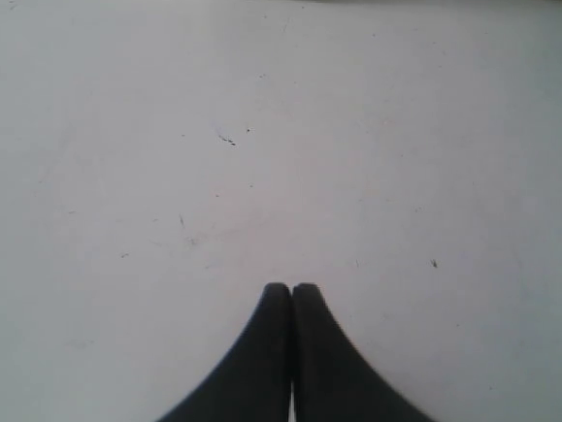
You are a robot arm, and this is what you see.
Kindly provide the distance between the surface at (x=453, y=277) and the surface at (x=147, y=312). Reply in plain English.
~15.5 cm
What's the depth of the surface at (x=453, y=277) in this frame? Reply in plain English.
The camera is 24.9 cm from the surface at (x=453, y=277).
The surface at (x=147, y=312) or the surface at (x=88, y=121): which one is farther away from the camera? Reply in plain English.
I think the surface at (x=88, y=121).
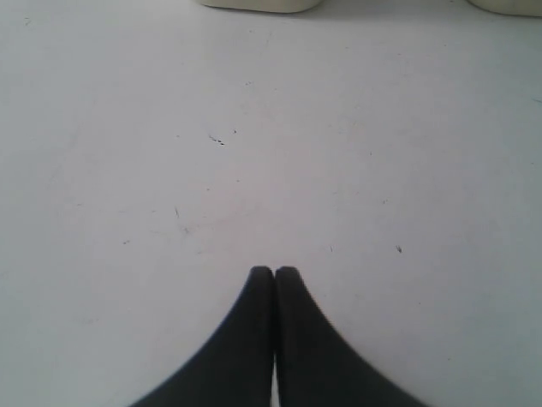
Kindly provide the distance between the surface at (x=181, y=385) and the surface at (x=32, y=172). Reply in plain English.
~27.2 cm
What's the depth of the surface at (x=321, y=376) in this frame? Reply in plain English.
The camera is 6.9 cm from the surface at (x=321, y=376).
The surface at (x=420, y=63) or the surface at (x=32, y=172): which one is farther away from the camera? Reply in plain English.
I think the surface at (x=420, y=63).
